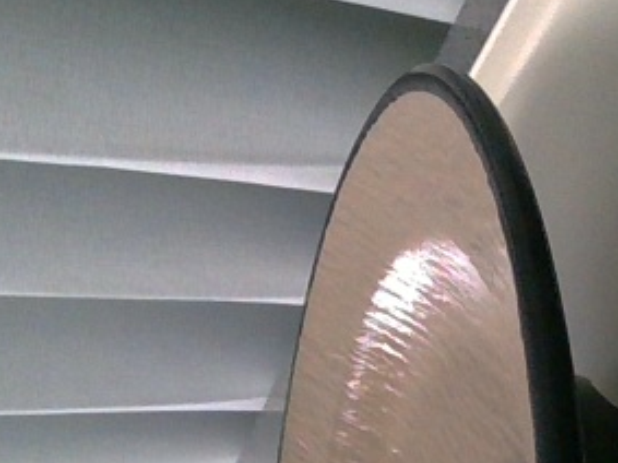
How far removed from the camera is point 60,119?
362 millimetres

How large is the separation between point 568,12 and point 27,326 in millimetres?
428

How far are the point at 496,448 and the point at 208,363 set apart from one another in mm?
461

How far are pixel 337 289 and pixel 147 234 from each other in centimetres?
25.1

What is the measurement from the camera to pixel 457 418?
0.179m

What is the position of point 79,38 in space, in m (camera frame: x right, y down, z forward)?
(-0.082, -0.070, 0.351)

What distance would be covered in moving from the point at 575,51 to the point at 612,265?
0.059 meters

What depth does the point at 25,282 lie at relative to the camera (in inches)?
18.36

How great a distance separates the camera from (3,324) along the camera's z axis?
56.1cm

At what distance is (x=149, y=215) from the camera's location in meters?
0.460

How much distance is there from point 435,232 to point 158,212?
0.986ft

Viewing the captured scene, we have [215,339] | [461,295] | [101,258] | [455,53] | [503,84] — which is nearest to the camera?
[461,295]

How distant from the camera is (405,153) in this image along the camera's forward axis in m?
0.179

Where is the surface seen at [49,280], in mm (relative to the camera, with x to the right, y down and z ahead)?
(-129, 26, 469)

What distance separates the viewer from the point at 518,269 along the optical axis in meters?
0.093

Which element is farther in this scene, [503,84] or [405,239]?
[503,84]

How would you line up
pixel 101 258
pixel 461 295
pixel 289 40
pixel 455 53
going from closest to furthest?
pixel 461 295 < pixel 455 53 < pixel 289 40 < pixel 101 258

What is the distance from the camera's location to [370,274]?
21.3cm

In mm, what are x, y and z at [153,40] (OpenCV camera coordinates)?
(-57, -71, 356)

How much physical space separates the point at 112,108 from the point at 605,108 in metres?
0.213

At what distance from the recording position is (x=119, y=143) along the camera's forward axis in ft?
1.216

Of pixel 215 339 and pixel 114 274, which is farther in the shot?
pixel 215 339
